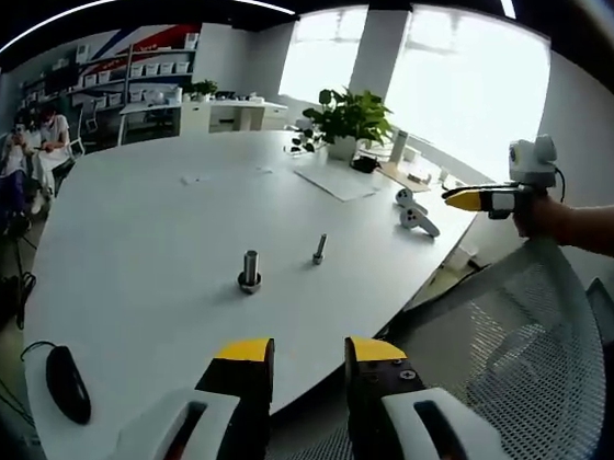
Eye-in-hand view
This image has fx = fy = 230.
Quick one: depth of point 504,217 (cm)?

Looks like 22.7 centimeters.

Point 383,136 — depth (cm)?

Maybe 102.4 centimeters.

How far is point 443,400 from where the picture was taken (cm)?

5.1 centimeters from the camera.

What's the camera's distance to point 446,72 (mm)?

Looks like 1844 millimeters.

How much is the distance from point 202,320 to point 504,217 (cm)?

About 43.8 centimeters.

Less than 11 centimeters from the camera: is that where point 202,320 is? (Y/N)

N.

